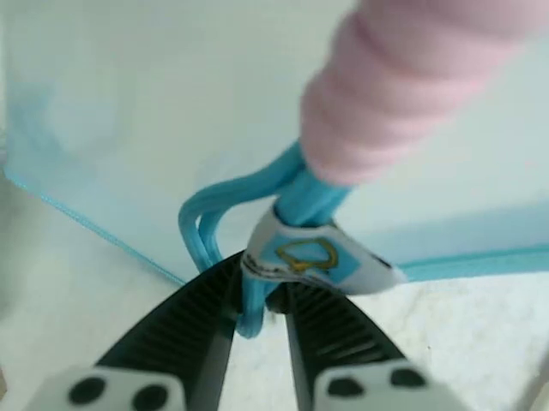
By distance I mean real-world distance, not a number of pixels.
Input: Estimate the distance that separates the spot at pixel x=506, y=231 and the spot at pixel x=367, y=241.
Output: Roughly 2.8 inches.
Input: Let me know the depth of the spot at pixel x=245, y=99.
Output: Roughly 7.8 inches.
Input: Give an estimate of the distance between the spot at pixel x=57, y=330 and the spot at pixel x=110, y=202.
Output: Roughly 2.7 inches.
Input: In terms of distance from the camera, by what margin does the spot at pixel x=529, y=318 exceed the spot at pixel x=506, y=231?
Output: Roughly 1.6 inches.
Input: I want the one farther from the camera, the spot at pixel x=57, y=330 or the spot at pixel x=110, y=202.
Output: The spot at pixel x=110, y=202.
